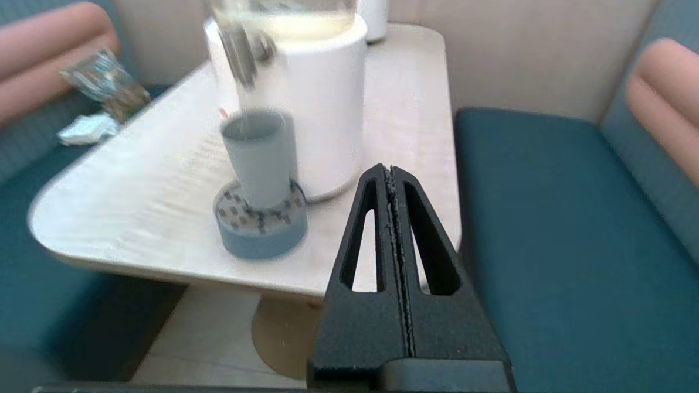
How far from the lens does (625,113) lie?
49.75 inches

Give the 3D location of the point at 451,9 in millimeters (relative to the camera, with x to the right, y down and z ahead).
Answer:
(348, -639, 1282)

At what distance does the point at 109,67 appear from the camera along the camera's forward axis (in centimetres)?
133.1

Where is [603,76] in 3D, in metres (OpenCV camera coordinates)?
(0.916, -0.434, 1.347)

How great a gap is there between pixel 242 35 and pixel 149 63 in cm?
152.1

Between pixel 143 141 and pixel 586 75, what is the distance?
1.440 meters

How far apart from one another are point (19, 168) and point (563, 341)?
1.533 m

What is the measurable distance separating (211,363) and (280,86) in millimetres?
992

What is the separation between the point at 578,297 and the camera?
2.665ft

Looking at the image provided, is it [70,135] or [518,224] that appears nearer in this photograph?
[518,224]

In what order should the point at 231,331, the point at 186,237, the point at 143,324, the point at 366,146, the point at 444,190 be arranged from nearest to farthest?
the point at 186,237, the point at 444,190, the point at 366,146, the point at 143,324, the point at 231,331

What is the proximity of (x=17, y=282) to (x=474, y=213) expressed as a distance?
1099 mm

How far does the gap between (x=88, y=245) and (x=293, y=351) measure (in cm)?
80.0

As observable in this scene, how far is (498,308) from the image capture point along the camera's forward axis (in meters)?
0.807

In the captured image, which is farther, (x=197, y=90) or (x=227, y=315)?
(x=227, y=315)

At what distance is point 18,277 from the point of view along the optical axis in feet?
2.700

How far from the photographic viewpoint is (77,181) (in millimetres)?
614

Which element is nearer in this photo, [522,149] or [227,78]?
[227,78]

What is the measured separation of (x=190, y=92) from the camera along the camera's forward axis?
34.61 inches

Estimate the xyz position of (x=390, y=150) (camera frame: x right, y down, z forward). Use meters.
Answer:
(0.075, -0.085, 0.696)

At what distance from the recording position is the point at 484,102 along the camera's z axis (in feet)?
4.827

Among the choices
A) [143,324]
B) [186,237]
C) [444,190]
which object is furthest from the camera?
[143,324]

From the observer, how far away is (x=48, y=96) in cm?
118.6
